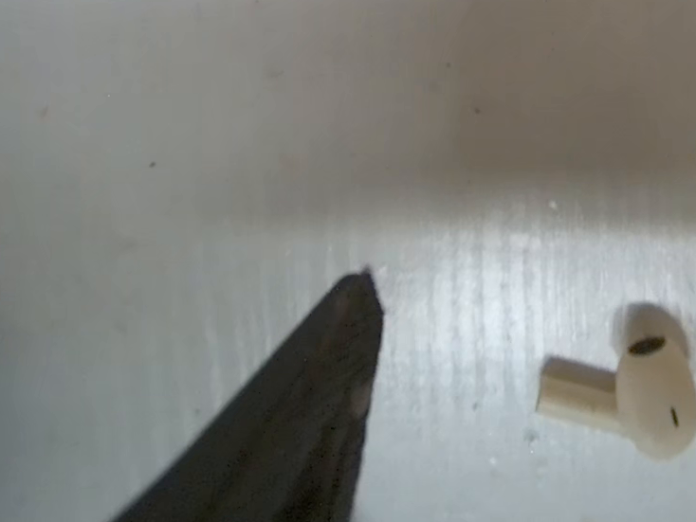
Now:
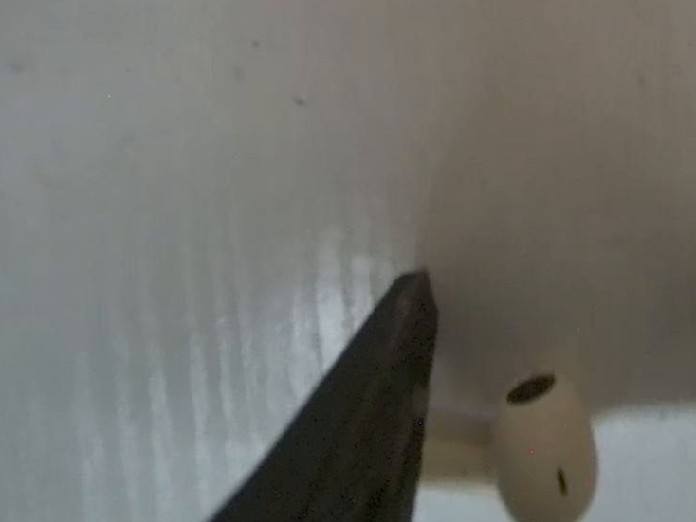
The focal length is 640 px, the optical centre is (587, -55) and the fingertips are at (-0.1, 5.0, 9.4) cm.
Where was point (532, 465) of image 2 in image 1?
[650, 403]
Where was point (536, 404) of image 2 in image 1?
[651, 356]
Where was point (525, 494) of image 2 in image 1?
[645, 425]
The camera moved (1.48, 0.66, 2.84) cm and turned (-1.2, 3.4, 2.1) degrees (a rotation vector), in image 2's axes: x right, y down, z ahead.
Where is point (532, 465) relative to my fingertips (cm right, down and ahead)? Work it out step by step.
In image 1: (650, 403)
Lens distortion: small
Without the rotation = (650, 403) rotated by (1.2, -3.4, -2.1) degrees = (627, 379)
Shift in x = 627 - 532 = 95 px
Pixels from centre = 627 - 587 = 40 px
Depth = (focal length * move right - pixels from centre * move ahead) / shift = (640 * 1.48 - 40 * 2.84) / 95 = (947.2 - 113.6) / 95 = 833.6 / 95 = 8.8 cm
Right of the camera ~ -0.8 cm
Down from the camera ~ 6.7 cm
From the fingertips = (right, down, depth) - fingertips = (-0.8, 6.7, 8.8) - (-0.1, 5.0, 9.4) = (-0.7, 1.7, -0.6) cm
Is that point where the fingertips would close? maybe
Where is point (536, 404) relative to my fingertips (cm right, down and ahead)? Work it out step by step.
In image 1: (651, 356)
Lens distortion: small
Without the rotation = (651, 356) rotated by (1.2, -3.4, -2.1) degrees = (627, 334)
Shift in x = 627 - 536 = 91 px
Pixels from centre = 627 - 587 = 40 px
Depth = (focal length * move right - pixels from centre * move ahead) / shift = (640 * 1.48 - 40 * 2.84) / 91 = (947.2 - 113.6) / 91 = 833.6 / 91 = 9.2 cm
Right of the camera ~ -0.8 cm
Down from the camera ~ 6.2 cm
From the fingertips = (right, down, depth) - fingertips = (-0.8, 6.2, 9.2) - (-0.1, 5.0, 9.4) = (-0.7, 1.2, -0.2) cm
Is that point where the fingertips would close? yes
